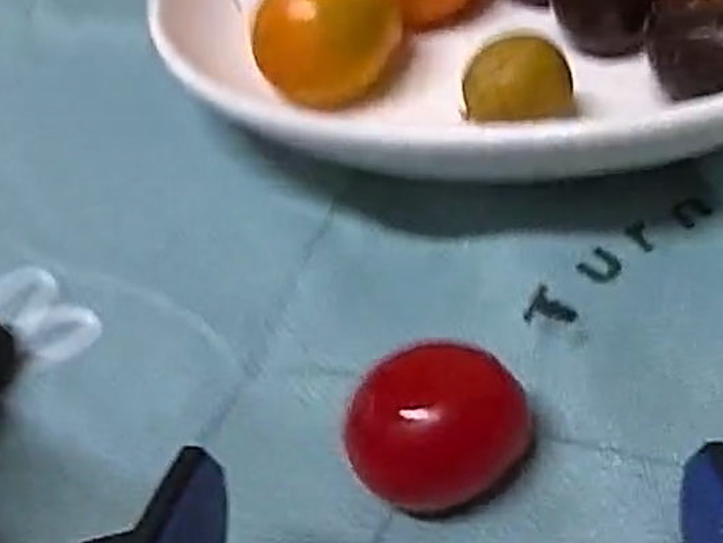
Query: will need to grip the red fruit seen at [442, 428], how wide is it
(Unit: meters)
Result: Around 0.032 meters.
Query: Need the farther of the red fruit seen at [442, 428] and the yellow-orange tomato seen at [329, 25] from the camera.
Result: The yellow-orange tomato.
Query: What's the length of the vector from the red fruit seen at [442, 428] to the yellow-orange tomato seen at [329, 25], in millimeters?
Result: Around 119 millimeters.
